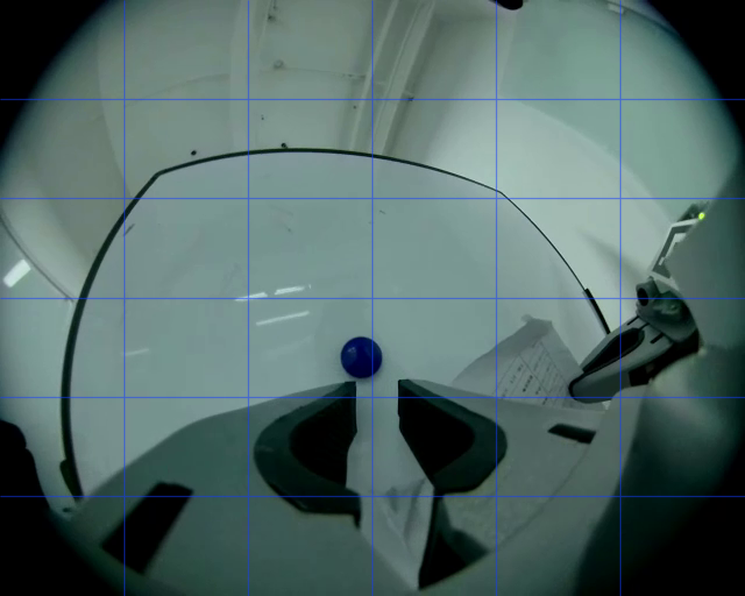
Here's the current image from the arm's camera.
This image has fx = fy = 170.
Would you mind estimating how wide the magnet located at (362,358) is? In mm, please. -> 28mm.
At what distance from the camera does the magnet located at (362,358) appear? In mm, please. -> 114mm.
